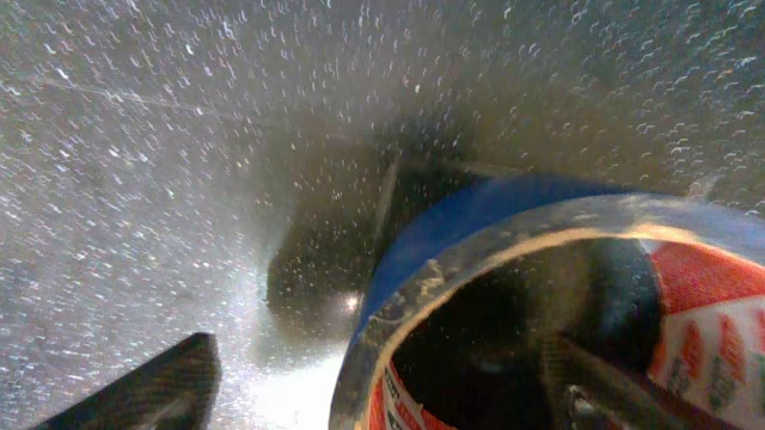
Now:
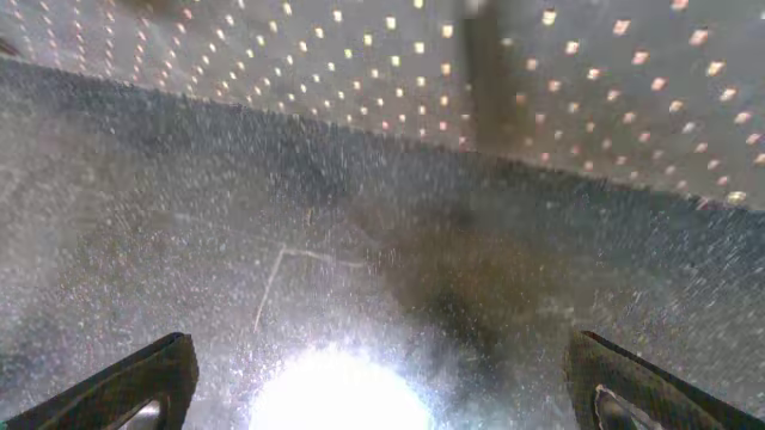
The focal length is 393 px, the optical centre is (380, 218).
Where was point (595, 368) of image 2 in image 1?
on the gripper
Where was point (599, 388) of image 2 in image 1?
on the gripper
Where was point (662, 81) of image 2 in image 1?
out of view
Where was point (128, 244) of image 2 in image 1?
out of view
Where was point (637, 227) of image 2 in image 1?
out of view
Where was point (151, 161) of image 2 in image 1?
out of view
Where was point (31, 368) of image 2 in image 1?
out of view
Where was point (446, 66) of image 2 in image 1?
out of view
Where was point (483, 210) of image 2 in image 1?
out of view
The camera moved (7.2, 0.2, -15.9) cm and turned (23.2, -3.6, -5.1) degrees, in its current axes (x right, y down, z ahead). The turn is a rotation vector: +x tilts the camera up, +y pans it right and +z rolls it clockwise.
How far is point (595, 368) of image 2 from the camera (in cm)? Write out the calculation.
Match in image 1: it moves with the camera, so can't triangulate
Depth: about 8.3 cm
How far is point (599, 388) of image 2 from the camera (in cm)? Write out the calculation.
Match in image 1: it moves with the camera, so can't triangulate
Depth: about 8.2 cm
